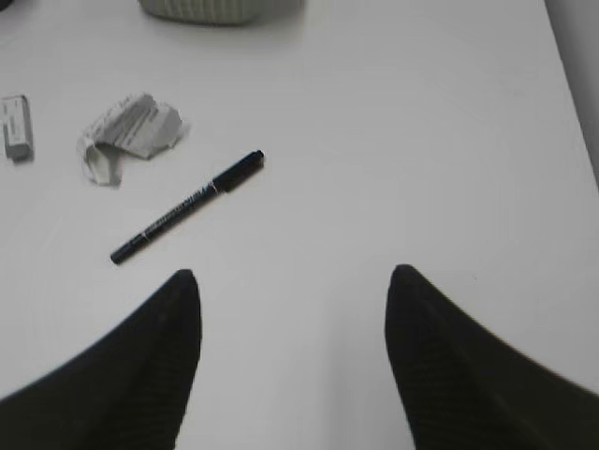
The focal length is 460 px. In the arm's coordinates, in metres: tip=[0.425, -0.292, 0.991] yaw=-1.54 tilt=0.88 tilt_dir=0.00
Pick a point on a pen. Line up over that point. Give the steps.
Pen: at (188, 207)
Going straight down, the gripper lands at: (278, 381)
Gap right in the picture ≈ -0.069 m
Gap up in the picture ≈ 0.123 m
Picture right, in the arm's axes = (cos(yaw), sin(yaw)) = (cos(-1.54), sin(-1.54)) = (0.031, -1.000)
Picture up, in the arm's axes = (-sin(yaw), cos(yaw)) = (1.000, 0.031)
Move = gap right × picture right + gap up × picture up = -0.069 × (0.031, -1.000) + 0.123 × (1.000, 0.031) = (0.121, 0.073) m
Goal = tip + move = (0.425, -0.292) + (0.121, 0.073) = (0.546, -0.219) m
Length of the move = √(0.121² + 0.073²) = 0.141 m
Lined up to begin with (within 0.02 m)? 0.141 ≥ 0.02, so no
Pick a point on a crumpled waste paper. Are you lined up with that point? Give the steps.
Crumpled waste paper: at (126, 129)
Going straight down, the gripper lands at: (278, 381)
Gap right in the picture ≈ -0.117 m
Gap up in the picture ≈ 0.178 m
Picture right, in the arm's axes = (cos(yaw), sin(yaw)) = (cos(-1.54), sin(-1.54)) = (0.031, -1.000)
Picture up, in the arm's axes = (-sin(yaw), cos(yaw)) = (1.000, 0.031)
Move = gap right × picture right + gap up × picture up = -0.117 × (0.031, -1.000) + 0.178 × (1.000, 0.031) = (0.174, 0.123) m
Goal = tip + move = (0.425, -0.292) + (0.174, 0.123) = (0.599, -0.169) m
Length of the move = √(0.174² + 0.123²) = 0.213 m
Lined up (within 0.02 m)? 0.213 ≥ 0.02, so no
